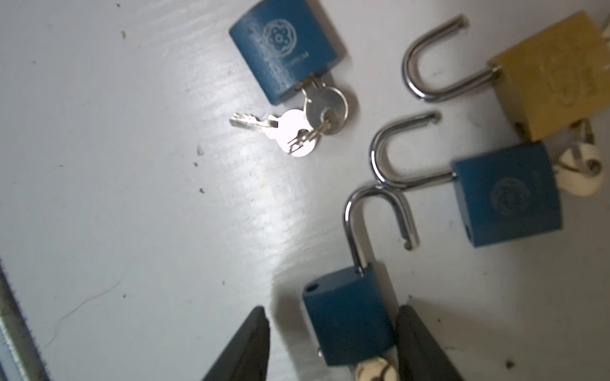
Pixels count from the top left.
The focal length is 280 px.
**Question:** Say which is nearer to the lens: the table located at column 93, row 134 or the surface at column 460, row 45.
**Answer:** The surface at column 460, row 45

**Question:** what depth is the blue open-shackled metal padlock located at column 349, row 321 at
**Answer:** Around 95 mm

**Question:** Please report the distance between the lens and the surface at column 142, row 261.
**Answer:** Around 118 mm

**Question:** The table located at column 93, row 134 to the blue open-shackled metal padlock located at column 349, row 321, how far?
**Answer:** Around 111 mm

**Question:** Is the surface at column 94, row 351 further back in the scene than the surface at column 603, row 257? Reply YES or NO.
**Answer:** YES

